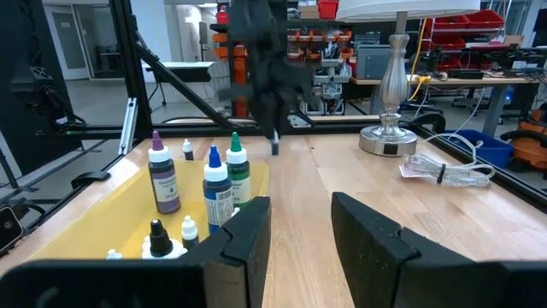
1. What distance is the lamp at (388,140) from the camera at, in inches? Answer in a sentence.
The distance between the lens and the lamp at (388,140) is 23.3 inches.
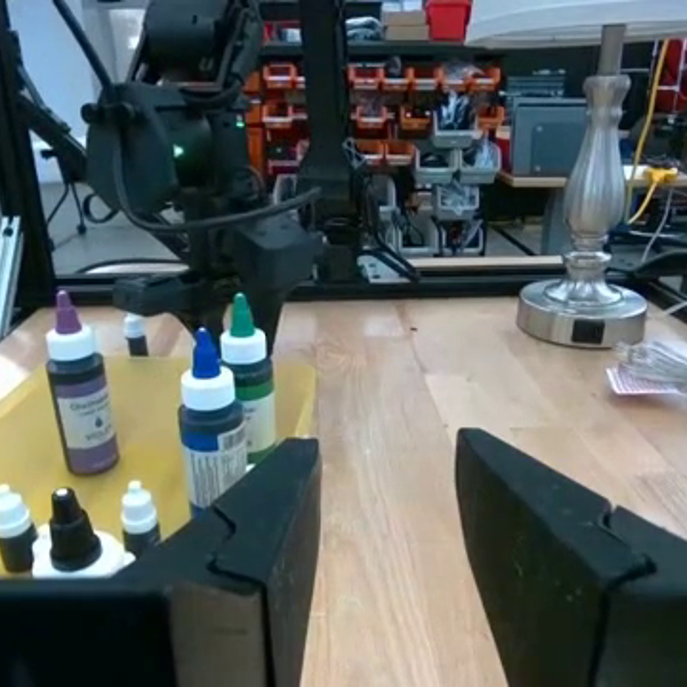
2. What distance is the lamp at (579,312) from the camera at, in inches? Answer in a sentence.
The distance between the lens and the lamp at (579,312) is 23.3 inches.
